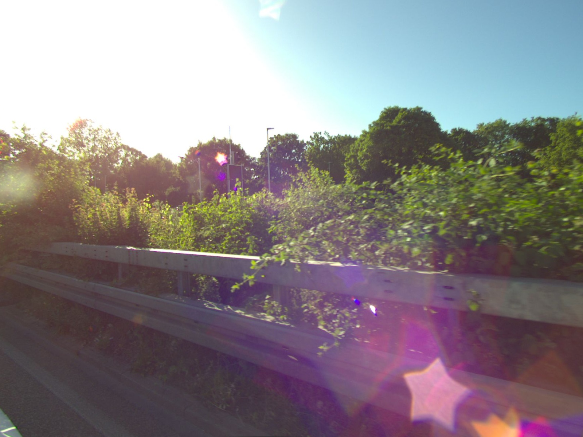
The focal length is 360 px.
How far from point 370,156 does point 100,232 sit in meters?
39.7

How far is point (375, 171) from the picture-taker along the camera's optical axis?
42.4 metres

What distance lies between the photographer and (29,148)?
6.74m

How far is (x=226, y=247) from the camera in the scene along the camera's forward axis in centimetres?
418

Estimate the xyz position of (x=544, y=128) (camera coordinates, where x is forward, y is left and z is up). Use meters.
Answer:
(80.02, -52.73, 18.42)

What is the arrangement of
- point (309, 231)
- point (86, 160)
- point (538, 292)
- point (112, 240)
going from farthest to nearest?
1. point (86, 160)
2. point (112, 240)
3. point (309, 231)
4. point (538, 292)

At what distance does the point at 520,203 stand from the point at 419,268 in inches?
27.6

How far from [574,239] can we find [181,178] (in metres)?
72.3

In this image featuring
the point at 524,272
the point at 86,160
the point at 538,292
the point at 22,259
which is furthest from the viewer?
the point at 86,160

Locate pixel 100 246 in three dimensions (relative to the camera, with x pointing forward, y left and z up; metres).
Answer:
(4.70, 2.56, -0.36)

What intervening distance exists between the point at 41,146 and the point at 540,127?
93.6 m

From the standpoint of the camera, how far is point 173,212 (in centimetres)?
593

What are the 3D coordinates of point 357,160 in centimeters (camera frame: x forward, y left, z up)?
(4484, -797, 693)

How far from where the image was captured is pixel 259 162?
2949 inches

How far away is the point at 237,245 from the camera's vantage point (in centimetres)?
485

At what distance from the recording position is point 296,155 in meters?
71.4

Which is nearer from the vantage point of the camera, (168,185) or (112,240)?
(112,240)

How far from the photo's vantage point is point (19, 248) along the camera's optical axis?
6069 mm

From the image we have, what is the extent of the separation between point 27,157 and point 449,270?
25.2ft

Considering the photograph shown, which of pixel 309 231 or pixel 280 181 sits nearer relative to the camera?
pixel 309 231

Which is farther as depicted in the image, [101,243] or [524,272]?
[101,243]

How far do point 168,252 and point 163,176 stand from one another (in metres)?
71.2

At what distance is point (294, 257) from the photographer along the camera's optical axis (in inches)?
167
